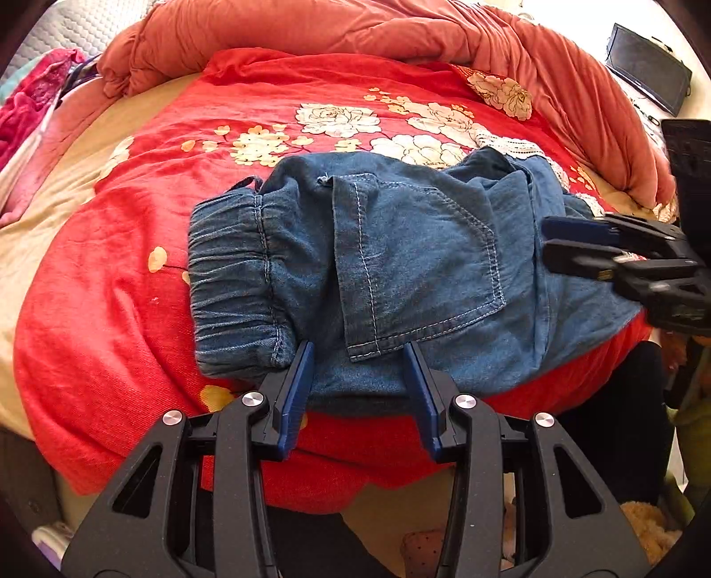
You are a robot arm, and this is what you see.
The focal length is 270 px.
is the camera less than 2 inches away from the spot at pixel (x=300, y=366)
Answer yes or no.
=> No.
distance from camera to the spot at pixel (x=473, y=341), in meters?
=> 0.128 meters.
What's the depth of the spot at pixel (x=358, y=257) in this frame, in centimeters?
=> 12.1 centimeters.
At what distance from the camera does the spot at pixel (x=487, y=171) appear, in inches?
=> 8.7 inches.
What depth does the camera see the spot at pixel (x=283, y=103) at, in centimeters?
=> 31.2 centimeters.
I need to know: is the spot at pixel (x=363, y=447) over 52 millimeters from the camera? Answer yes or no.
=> Yes.
